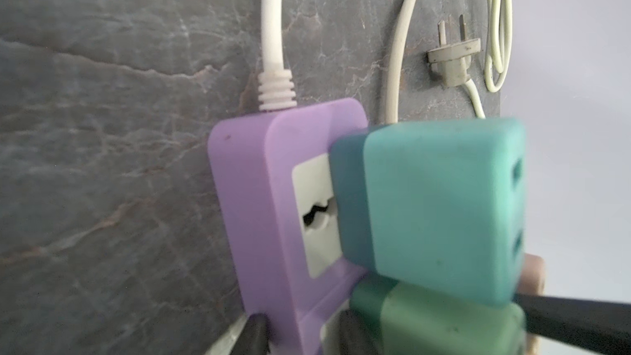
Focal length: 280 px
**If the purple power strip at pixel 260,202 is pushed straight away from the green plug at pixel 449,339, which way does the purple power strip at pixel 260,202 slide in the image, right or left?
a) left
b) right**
a

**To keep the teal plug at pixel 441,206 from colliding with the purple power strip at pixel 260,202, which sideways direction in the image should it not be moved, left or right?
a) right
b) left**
b

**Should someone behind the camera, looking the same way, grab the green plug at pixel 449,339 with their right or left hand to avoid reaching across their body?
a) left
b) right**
b

